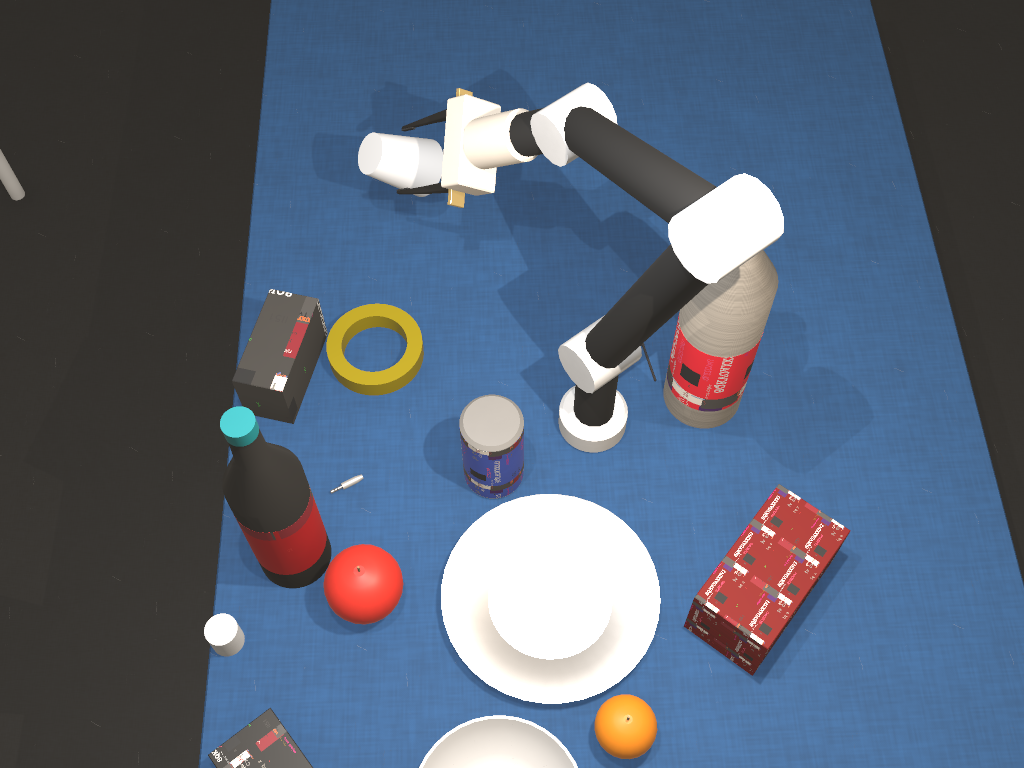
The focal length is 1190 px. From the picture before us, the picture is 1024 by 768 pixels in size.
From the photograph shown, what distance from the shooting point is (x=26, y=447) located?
6.808 ft

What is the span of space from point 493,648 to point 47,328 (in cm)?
135.3

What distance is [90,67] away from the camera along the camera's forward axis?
99.49 inches

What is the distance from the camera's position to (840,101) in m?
1.584

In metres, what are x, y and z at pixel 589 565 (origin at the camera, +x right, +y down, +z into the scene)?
(0.082, 0.192, 1.255)

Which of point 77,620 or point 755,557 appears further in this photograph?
point 77,620

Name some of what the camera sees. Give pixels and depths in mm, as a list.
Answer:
- plate [550, 598]: 1237 mm
- box [281, 356]: 1302 mm

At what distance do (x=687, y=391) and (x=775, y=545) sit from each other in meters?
0.201

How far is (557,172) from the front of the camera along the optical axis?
5.008 ft

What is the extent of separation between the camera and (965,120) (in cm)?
243.6

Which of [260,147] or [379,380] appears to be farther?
[260,147]

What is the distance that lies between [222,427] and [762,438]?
2.038 feet

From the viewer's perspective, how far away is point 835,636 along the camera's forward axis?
3.999 ft

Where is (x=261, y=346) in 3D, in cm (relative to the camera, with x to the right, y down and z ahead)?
(-27.6, -4.1, 130.9)

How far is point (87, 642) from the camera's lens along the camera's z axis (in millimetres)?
1900

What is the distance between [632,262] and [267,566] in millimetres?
575

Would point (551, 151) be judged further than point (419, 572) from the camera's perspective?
No

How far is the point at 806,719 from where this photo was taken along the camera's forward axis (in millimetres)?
1177
